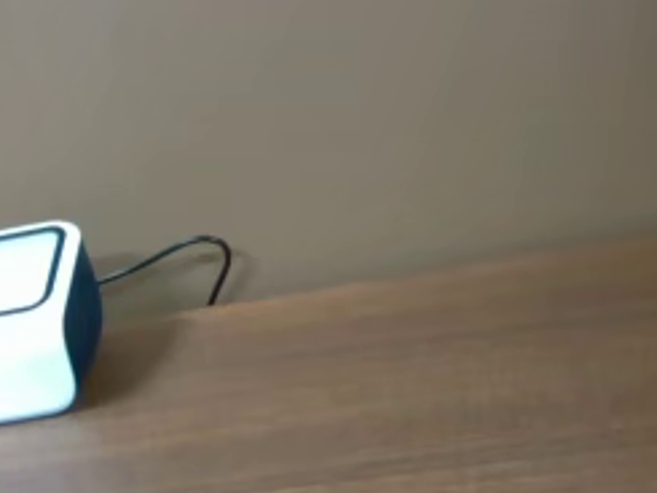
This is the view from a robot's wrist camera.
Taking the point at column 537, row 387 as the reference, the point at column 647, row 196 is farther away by 167 mm.
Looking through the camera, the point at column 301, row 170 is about 626 mm away.
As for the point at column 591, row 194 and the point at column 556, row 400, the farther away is the point at column 591, row 194.
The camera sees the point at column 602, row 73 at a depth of 595 mm.
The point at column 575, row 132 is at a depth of 610 mm.
